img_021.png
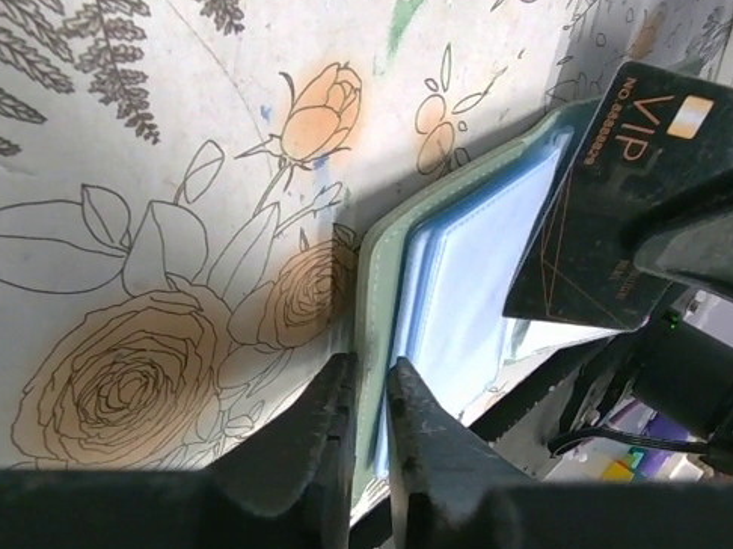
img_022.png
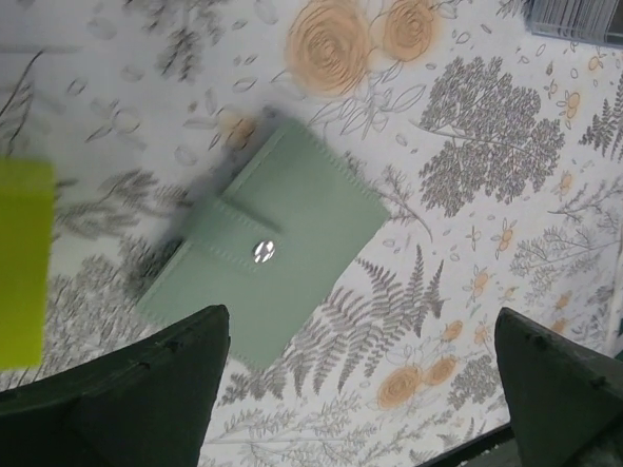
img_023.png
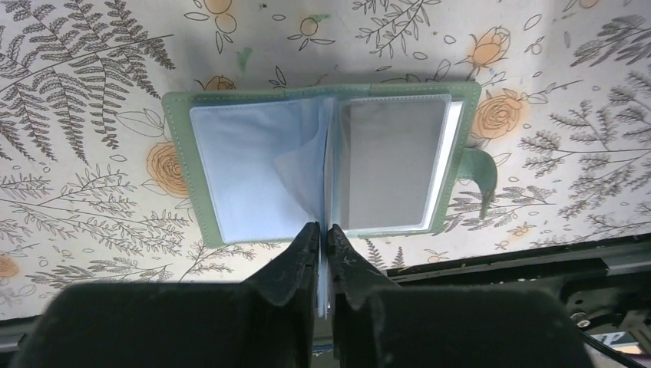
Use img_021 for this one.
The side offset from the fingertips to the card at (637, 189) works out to 0.076 m to the right.
